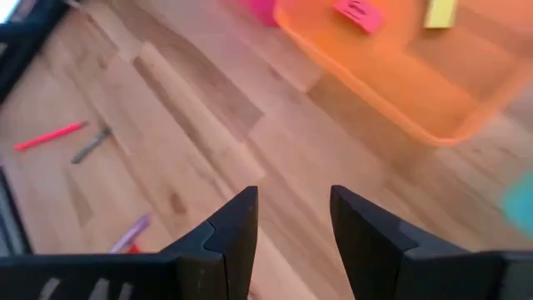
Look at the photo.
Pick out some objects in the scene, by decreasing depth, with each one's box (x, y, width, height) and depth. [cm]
red object: [13, 122, 74, 30]; 43.0 cm
dark gray pen: [71, 128, 41, 36]; 39.6 cm
purple marker: [108, 214, 42, 39]; 34.4 cm
orange plastic tray: [276, 0, 257, 146]; 23.9 cm

